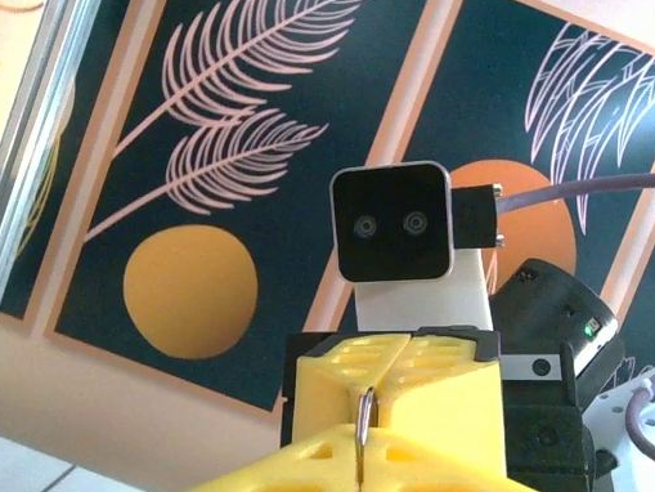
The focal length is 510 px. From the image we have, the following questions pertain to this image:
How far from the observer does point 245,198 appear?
668mm

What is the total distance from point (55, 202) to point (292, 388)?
24.29 inches

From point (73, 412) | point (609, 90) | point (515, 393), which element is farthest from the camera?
point (73, 412)

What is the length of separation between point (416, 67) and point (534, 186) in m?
0.215

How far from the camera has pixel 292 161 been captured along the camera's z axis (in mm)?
663

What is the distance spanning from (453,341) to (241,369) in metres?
0.572

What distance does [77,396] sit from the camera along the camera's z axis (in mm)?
683

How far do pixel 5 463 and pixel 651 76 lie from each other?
2.942 ft

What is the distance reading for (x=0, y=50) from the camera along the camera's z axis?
1.942ft

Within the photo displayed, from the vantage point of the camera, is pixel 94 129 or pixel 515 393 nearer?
pixel 515 393

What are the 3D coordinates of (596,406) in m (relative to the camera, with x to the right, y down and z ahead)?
(0.161, 0.096, 0.292)

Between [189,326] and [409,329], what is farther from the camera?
[189,326]

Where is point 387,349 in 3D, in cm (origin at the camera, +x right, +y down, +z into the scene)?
(1.6, 2.8, 13.6)

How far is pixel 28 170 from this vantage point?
25.88 inches

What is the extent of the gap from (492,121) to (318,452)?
63.6cm

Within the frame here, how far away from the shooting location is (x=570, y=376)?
6.55 inches

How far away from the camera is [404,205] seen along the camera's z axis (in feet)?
0.592

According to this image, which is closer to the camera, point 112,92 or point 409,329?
point 409,329

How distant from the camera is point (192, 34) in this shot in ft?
2.168

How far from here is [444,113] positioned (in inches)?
25.59

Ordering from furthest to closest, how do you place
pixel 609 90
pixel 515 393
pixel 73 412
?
pixel 73 412 → pixel 609 90 → pixel 515 393

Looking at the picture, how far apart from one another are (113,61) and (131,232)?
21.8 cm

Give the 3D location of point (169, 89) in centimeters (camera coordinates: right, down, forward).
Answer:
(-20.1, -19.9, 66.5)
